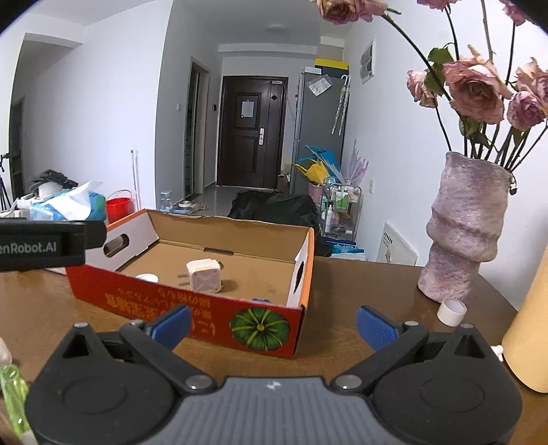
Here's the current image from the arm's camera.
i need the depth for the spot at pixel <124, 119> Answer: About 213.5 cm.
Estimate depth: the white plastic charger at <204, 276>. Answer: About 32.6 cm.
